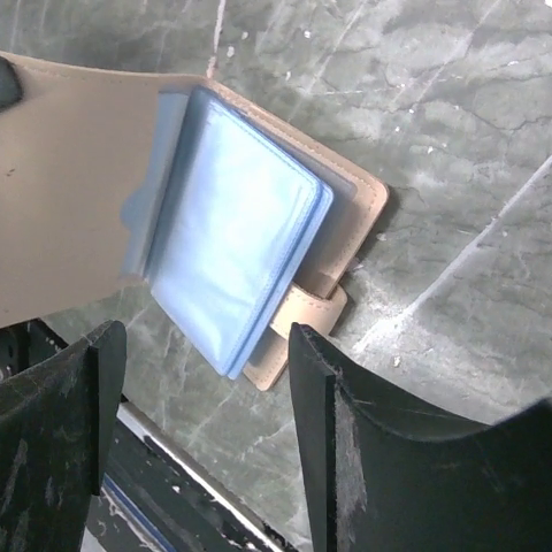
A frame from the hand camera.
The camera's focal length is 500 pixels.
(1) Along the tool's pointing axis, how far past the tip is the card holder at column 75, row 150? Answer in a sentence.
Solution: I'd say 63 millimetres.
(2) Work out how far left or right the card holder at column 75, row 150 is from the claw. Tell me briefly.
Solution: 47 millimetres left, approximately.
